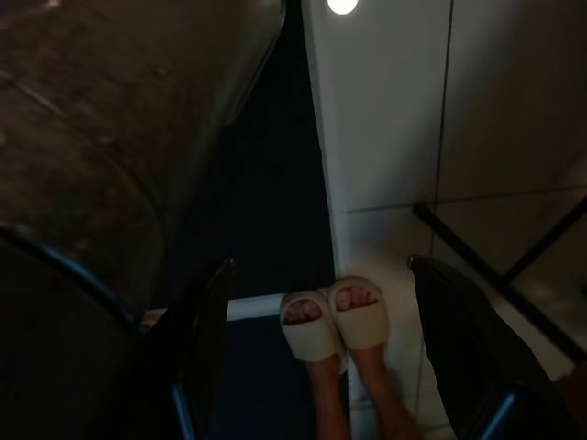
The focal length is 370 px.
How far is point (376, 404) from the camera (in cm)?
65.9
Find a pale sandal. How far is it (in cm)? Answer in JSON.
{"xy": [363, 325], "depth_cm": 66.6}
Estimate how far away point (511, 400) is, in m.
0.064
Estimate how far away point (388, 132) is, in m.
0.553
